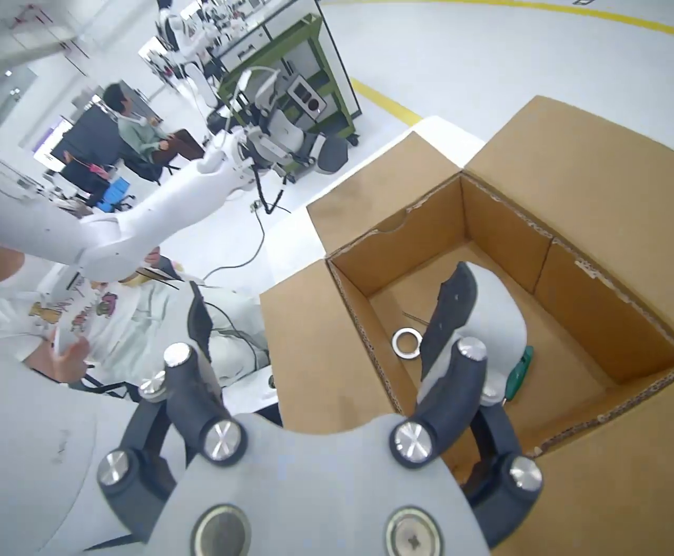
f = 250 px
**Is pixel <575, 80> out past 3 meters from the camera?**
no

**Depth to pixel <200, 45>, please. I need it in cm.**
221.0 centimeters

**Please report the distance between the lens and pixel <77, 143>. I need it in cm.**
301.5 centimeters

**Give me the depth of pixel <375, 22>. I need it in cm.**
290.8 centimeters

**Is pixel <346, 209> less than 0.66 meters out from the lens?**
yes

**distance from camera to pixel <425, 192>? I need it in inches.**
14.0 inches

